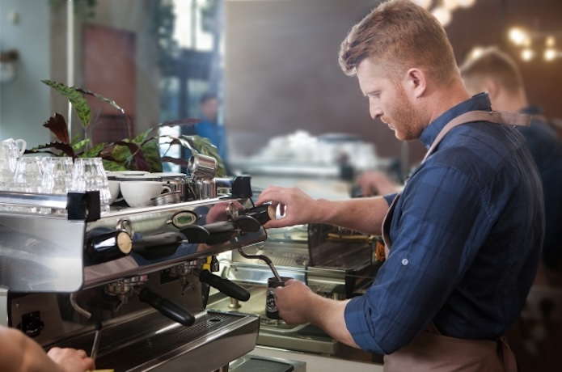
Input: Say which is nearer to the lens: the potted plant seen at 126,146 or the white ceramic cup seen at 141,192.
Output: the white ceramic cup
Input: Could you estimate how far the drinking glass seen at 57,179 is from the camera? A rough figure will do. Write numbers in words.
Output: one hundred ninety centimetres
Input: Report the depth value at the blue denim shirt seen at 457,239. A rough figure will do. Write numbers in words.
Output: one hundred ninety centimetres
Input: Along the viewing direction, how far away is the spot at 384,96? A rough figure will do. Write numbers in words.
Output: two hundred eleven centimetres
